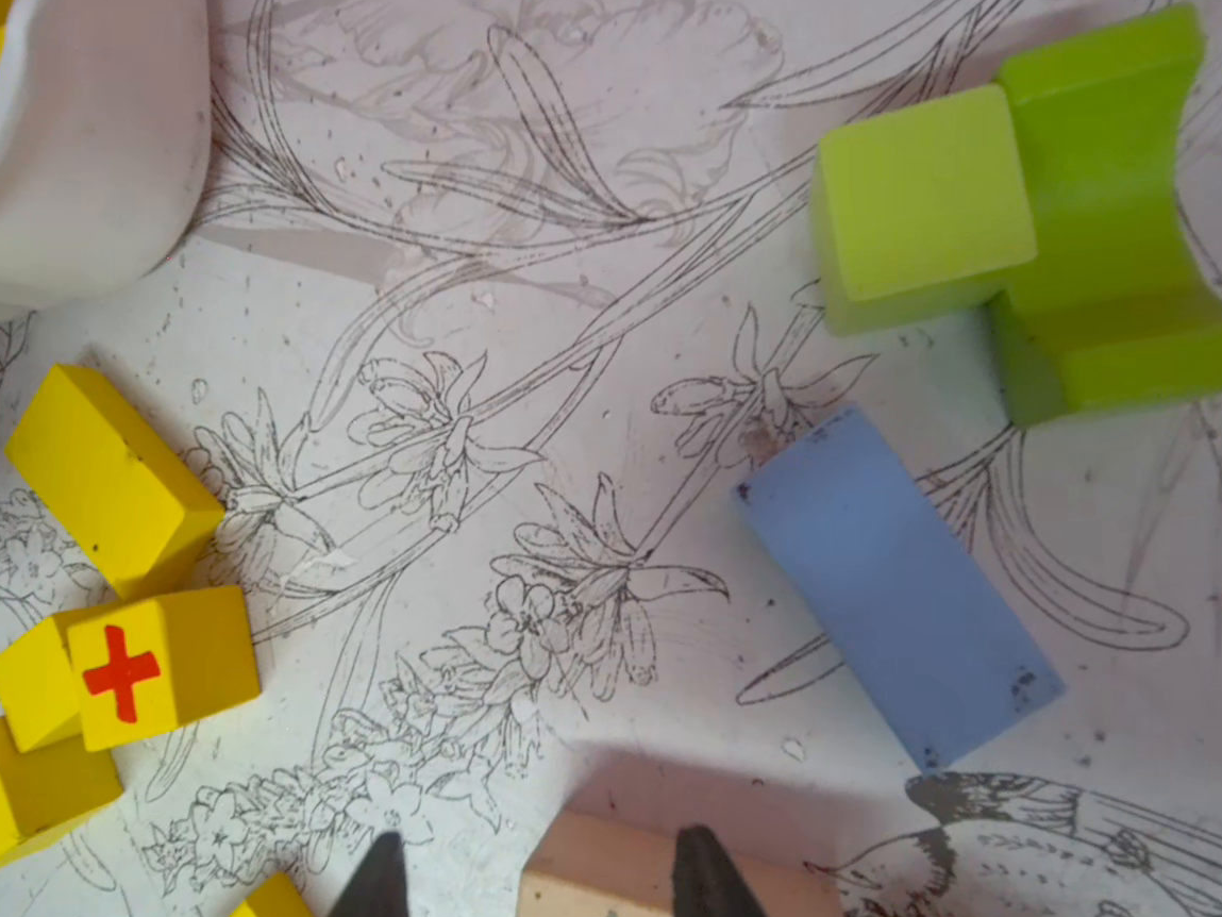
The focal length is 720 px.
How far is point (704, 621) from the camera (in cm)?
15.9
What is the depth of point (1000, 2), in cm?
14.8
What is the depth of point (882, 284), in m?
0.125
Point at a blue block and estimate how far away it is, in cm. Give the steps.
Pixel: (951, 667)
Edges: (831, 636), (961, 545)
Size in pixels = sqrt((961 - 831)^2 + (636 - 545)^2) = 159 px
Actual size: about 2.8 cm
Depth = focal length * actual size / size in pixels = 720 * 2.8 / 159 = 12.7 cm
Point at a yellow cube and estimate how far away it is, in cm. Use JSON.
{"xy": [0, 800], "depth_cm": 17.5}
